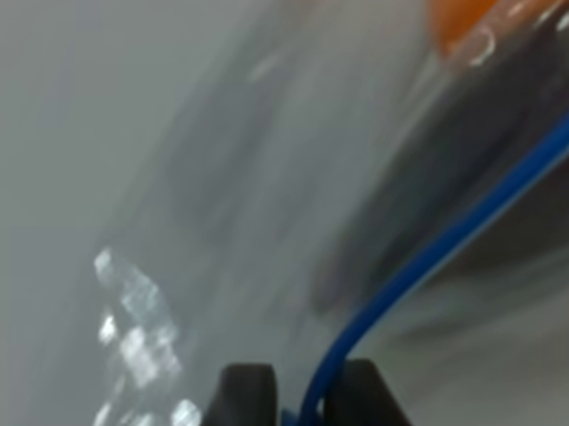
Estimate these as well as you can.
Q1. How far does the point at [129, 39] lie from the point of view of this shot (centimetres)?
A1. 29.9 cm.

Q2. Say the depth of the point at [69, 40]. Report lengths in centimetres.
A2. 30.2 cm.

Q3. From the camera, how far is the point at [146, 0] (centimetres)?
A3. 29.8 cm.

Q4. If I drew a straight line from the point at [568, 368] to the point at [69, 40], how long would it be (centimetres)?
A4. 18.2 cm.

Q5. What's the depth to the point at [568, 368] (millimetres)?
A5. 232 mm.

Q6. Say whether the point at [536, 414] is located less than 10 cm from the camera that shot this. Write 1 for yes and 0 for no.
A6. 0

